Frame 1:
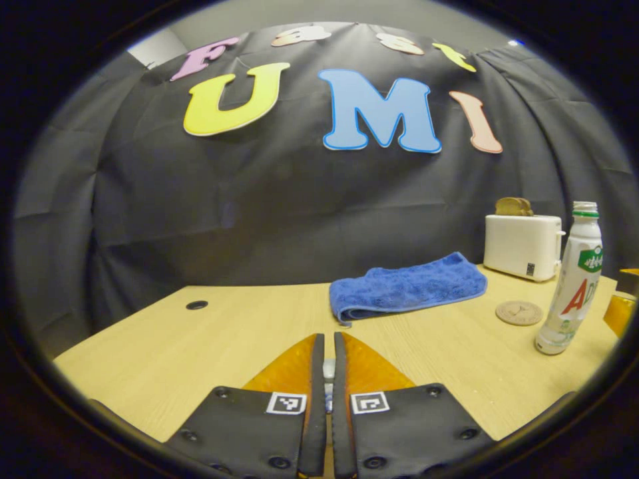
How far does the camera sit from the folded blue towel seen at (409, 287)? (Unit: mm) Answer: 377 mm
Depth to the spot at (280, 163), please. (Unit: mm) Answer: 500 mm
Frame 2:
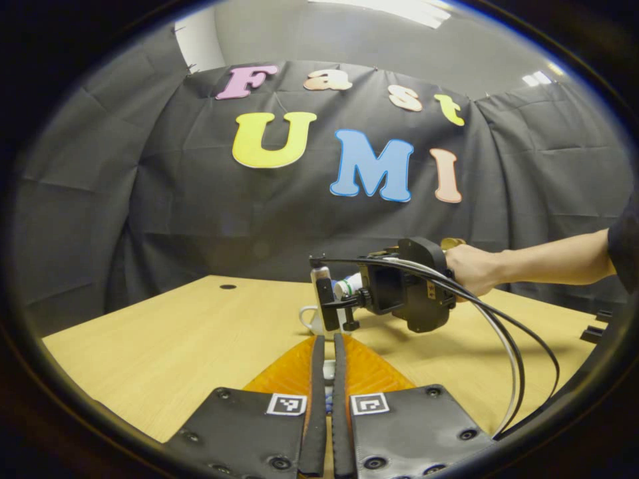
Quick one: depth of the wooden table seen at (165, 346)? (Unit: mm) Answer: 240 mm
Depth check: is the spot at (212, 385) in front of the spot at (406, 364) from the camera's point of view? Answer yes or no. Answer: Yes
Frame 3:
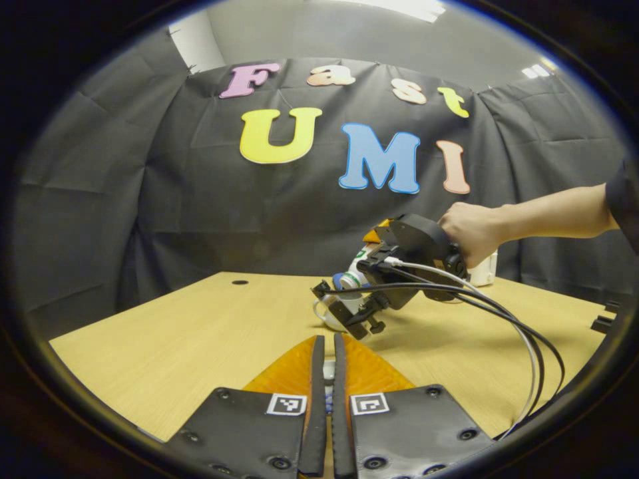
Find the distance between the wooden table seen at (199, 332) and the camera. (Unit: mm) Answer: 306 mm
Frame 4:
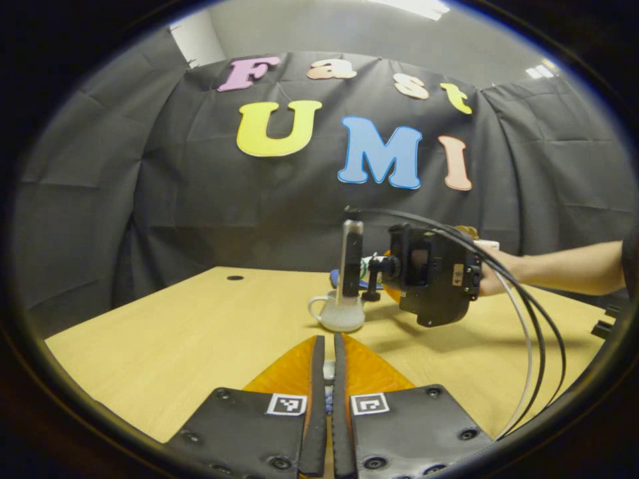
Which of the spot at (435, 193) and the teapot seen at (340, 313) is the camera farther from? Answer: The spot at (435, 193)
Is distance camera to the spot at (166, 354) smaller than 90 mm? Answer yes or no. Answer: No
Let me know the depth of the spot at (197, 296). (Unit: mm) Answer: 469 mm
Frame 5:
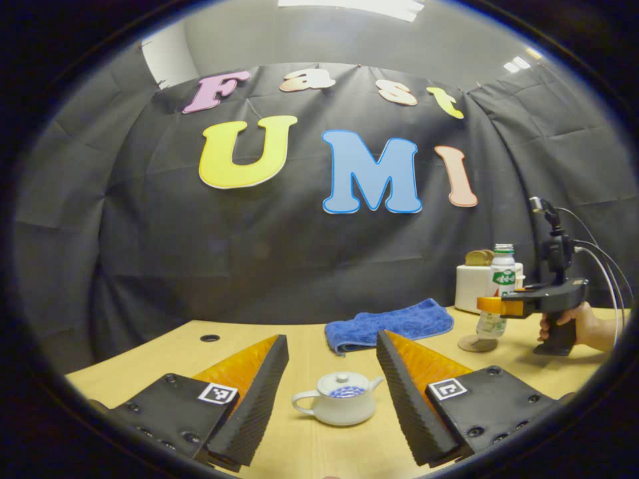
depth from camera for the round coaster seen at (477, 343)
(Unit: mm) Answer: 318 mm
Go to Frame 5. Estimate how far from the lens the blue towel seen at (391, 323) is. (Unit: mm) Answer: 491 mm
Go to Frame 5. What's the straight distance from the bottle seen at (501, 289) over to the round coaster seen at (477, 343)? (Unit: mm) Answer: 163 mm
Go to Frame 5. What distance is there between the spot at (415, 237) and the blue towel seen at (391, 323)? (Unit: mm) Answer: 342 mm
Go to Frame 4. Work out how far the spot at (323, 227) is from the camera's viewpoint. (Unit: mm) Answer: 801 mm
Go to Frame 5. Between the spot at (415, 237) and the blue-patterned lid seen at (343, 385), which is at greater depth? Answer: The spot at (415, 237)
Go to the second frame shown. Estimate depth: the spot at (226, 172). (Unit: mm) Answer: 745 mm
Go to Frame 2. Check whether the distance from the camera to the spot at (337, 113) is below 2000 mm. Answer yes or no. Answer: Yes
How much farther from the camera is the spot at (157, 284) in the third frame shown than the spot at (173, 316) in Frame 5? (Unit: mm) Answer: 150 mm
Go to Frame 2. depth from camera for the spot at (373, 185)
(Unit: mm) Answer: 822 mm
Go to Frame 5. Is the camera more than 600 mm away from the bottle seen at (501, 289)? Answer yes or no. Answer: No
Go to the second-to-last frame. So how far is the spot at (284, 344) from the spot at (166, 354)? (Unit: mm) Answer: 192 mm
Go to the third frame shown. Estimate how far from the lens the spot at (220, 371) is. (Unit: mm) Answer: 207 mm
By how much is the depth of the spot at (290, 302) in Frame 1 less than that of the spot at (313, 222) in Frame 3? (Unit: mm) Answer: 371 mm
